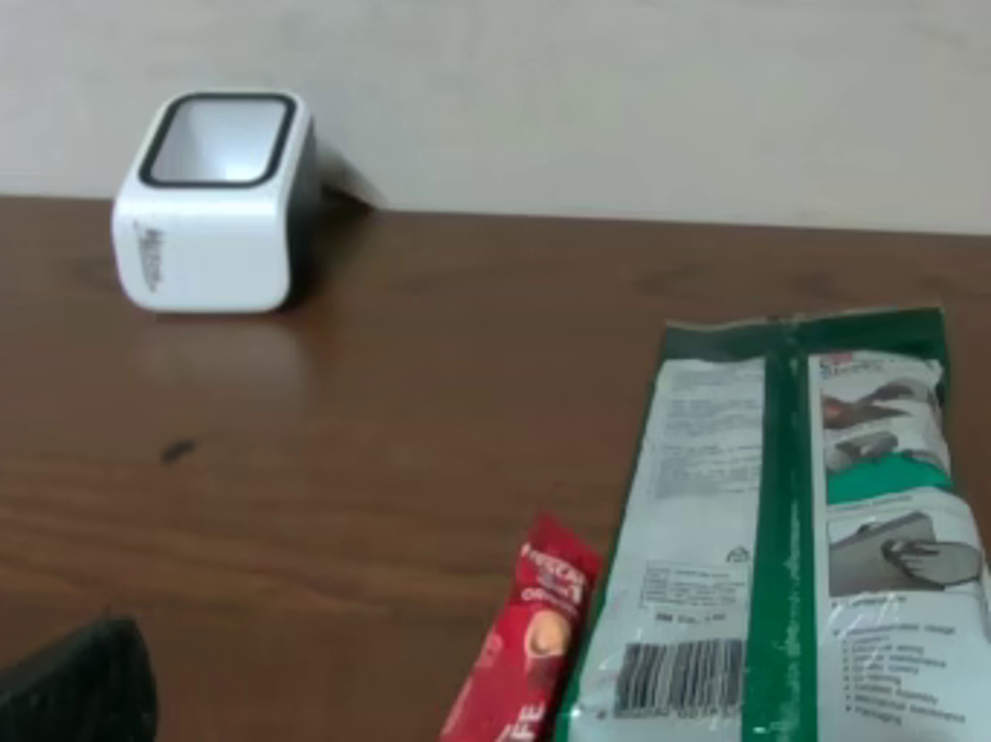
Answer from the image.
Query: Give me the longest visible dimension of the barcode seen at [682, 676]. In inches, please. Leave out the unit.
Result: 1.4
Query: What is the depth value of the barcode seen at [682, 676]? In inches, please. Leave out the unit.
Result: 10.7
